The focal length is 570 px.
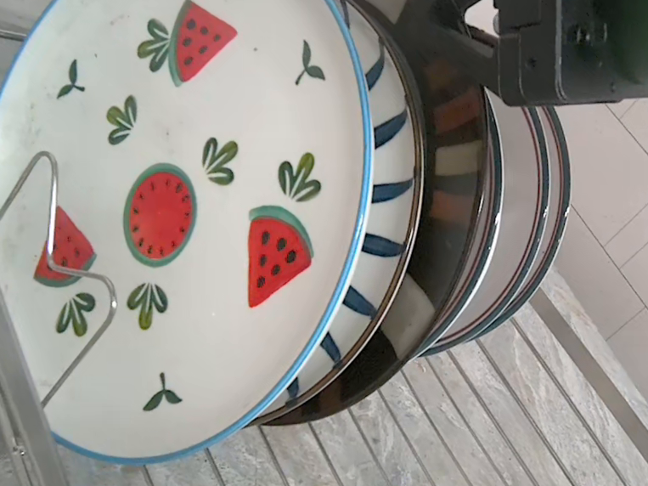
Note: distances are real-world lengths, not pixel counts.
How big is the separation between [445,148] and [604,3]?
8.5 centimetres

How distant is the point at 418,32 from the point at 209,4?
0.302ft

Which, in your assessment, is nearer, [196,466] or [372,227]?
[372,227]

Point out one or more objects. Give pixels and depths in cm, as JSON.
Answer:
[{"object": "plates", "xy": [166, 182], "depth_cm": 26.8}]

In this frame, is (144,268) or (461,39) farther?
(144,268)

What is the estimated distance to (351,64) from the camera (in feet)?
0.712

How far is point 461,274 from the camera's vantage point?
22.4cm

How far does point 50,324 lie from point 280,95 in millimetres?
143

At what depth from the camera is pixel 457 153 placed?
22.4cm

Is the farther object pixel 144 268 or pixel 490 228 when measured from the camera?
pixel 144 268

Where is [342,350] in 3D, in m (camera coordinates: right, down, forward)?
(0.010, 0.041, 0.231)

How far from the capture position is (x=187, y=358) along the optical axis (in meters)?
0.247

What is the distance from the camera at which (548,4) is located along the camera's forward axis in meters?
0.146

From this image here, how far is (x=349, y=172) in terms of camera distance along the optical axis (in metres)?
0.216

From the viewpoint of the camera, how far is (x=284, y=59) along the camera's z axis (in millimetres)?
242

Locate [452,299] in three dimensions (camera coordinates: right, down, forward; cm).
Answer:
(5.4, 2.2, 22.7)

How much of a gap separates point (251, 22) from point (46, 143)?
11.9 cm

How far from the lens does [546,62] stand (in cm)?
14.9
